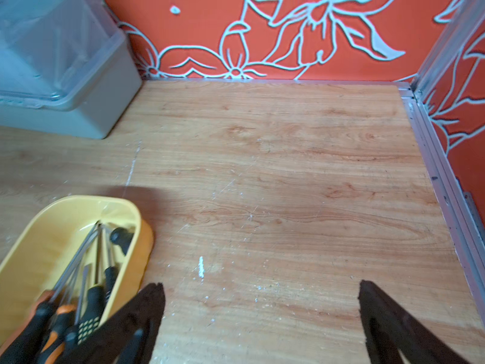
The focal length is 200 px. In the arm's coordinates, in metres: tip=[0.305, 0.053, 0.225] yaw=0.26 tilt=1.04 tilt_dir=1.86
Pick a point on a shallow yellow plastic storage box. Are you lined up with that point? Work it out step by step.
Shallow yellow plastic storage box: pixel (36, 261)
Spot straight below the gripper: (267, 312)
Gap right in the picture ≈ -0.335 m
Gap up in the picture ≈ 0.055 m
Picture right, in the arm's axes = (cos(yaw), sin(yaw)) = (cos(0.26), sin(0.26)) = (0.966, 0.257)
Picture up, in the arm's axes = (-sin(yaw), cos(yaw)) = (-0.257, 0.966)
Move = gap right × picture right + gap up × picture up = -0.335 × (0.966, 0.257) + 0.055 × (-0.257, 0.966) = (-0.338, -0.033) m
New position = tip + move = (0.305, 0.053) + (-0.338, -0.033) = (-0.033, 0.020) m
Length of the move = √((-0.338)² + (-0.033)²) = 0.340 m
Lined up (within 0.02 m)? 0.340 ≥ 0.02, so no
